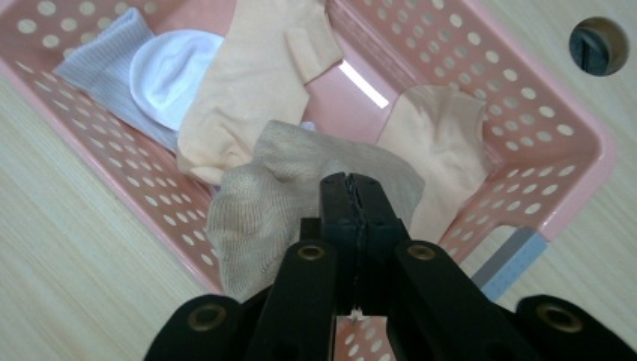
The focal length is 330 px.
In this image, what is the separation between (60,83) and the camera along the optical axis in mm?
207

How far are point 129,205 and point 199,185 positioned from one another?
0.082m

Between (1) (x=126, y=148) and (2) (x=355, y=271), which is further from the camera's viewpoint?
(1) (x=126, y=148)

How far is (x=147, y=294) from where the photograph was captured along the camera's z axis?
246 millimetres

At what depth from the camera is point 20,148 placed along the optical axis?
24.9 centimetres

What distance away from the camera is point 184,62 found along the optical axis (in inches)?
9.63

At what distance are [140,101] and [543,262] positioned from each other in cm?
32.8

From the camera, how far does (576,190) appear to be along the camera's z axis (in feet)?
0.568

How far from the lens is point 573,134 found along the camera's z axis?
0.609 ft

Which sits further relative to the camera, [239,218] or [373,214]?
[239,218]

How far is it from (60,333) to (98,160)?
0.165 metres

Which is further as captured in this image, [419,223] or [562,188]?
[419,223]

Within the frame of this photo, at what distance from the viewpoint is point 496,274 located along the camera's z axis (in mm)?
169

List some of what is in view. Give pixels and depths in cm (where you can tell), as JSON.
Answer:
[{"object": "peach sock", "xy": [257, 83], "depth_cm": 23.7}, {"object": "beige sock", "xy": [301, 187]}, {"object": "white sock", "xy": [172, 71], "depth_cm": 24.1}]

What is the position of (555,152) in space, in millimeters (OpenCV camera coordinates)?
(148, -17, 202)

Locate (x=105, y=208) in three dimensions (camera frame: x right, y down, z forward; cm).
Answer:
(-16.2, 2.2, 24.8)

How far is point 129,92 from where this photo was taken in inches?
9.47

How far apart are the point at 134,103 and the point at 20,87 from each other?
7.4 cm
